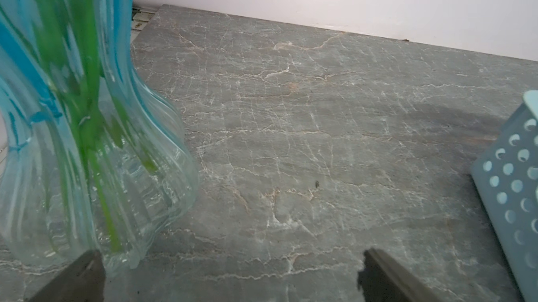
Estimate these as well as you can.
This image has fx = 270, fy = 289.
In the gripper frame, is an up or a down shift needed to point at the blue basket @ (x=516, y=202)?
You'd move down.

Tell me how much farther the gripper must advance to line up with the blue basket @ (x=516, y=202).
8.5 cm in the pointing direction.

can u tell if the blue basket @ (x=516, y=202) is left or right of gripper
Right, I think.

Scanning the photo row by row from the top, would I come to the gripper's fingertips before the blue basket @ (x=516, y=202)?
No.

